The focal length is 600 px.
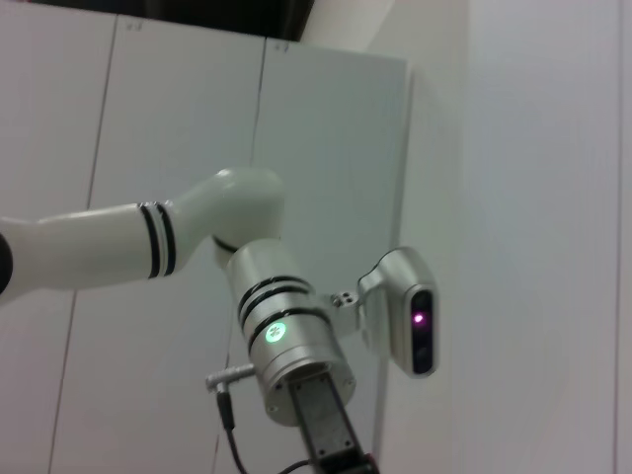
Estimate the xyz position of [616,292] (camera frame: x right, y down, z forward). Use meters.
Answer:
(0.314, 0.057, 0.646)

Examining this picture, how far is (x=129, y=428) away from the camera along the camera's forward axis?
1365 mm

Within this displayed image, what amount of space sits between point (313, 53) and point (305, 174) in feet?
0.976

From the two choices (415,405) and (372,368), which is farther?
(372,368)

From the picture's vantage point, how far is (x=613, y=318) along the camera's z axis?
647 mm

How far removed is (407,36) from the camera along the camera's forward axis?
155.6 centimetres

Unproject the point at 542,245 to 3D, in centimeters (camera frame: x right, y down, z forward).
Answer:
(28.6, 0.8, 78.2)

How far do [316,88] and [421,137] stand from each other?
11.45 inches

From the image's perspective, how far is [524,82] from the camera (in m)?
0.863

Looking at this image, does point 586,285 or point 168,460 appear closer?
point 586,285

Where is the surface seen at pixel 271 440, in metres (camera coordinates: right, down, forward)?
(-0.119, 0.463, 1.379)

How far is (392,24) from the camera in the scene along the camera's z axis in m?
1.696

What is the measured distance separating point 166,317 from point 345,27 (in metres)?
1.321

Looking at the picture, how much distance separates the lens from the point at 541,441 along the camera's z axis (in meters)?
0.741

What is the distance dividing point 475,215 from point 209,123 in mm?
743

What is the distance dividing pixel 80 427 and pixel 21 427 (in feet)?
0.426

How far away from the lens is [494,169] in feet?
3.023

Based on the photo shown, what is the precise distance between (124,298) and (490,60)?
949 mm

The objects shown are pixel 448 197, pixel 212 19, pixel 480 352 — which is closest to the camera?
pixel 480 352

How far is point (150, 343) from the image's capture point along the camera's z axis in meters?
1.393

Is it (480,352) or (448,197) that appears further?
(448,197)

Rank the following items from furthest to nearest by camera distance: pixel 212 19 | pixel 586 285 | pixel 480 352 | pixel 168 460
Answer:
pixel 212 19
pixel 168 460
pixel 480 352
pixel 586 285

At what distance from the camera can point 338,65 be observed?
4.806ft
